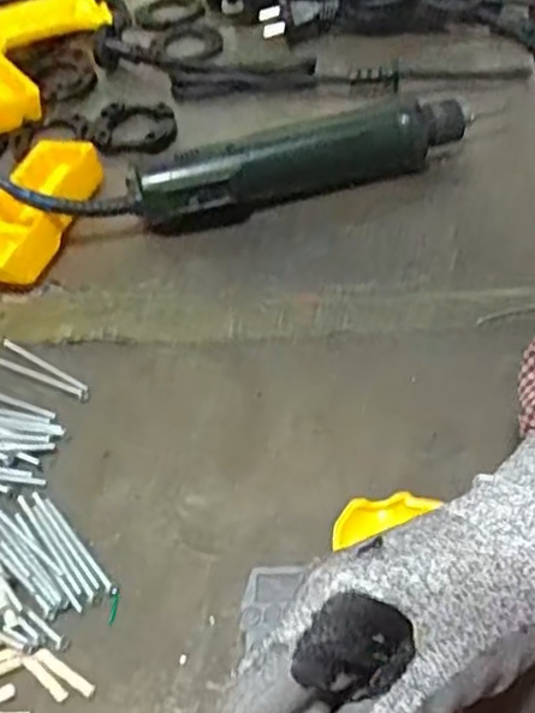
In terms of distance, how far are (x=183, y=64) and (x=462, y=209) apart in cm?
24.4

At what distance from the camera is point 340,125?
491mm

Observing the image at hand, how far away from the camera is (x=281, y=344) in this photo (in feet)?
1.408

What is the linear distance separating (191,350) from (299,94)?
244 mm

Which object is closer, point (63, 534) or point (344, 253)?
point (63, 534)

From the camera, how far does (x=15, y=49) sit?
0.633 m

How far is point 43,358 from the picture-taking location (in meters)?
0.437

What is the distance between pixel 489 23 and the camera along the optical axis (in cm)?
60.5

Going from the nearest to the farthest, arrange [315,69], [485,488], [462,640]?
1. [462,640]
2. [485,488]
3. [315,69]

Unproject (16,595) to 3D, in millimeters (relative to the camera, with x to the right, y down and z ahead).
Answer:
(-112, 107, 344)

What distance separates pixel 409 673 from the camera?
0.221 meters

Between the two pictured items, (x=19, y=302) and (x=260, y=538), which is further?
(x=19, y=302)

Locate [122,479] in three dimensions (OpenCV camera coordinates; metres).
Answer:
(-0.072, 0.062, 0.387)

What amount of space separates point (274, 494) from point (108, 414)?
102 millimetres

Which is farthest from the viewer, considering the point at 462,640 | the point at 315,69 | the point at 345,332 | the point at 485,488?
the point at 315,69

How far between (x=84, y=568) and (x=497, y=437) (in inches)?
8.16

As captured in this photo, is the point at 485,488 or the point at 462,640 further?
the point at 485,488

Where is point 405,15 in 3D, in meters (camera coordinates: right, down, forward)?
(0.107, -0.261, 0.612)

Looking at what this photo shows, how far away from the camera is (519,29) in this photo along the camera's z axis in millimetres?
606

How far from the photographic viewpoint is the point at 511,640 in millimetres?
222

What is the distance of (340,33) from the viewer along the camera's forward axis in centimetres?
62.8

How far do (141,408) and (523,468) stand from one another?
21.7 cm

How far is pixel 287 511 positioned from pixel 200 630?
6.9cm
